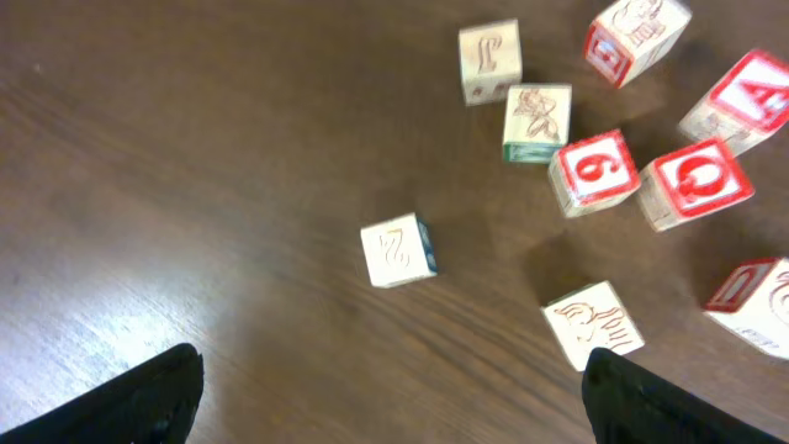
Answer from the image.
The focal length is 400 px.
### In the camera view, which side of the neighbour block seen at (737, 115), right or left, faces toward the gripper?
left

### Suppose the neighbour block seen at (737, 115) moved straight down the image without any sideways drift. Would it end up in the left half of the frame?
no

